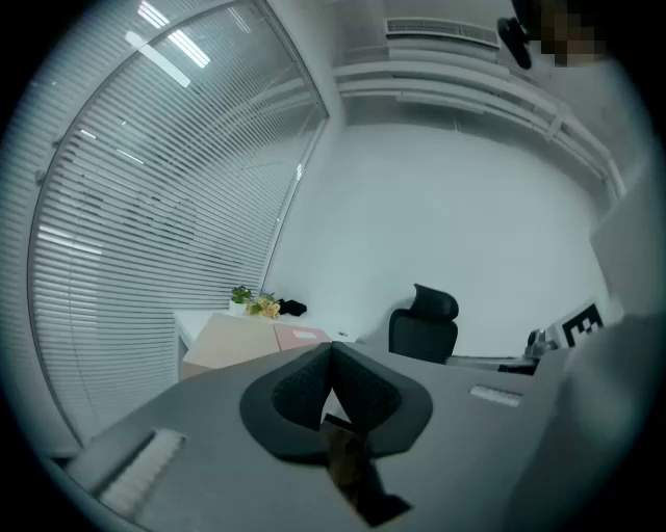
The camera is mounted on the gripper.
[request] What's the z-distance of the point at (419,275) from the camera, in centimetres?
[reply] 92.3cm
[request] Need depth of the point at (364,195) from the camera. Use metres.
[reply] 1.130m
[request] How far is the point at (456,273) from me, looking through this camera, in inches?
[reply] 33.5in
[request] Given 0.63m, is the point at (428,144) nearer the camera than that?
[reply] No
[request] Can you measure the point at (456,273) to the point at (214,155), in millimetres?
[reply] 1420mm
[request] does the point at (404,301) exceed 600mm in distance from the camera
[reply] Yes
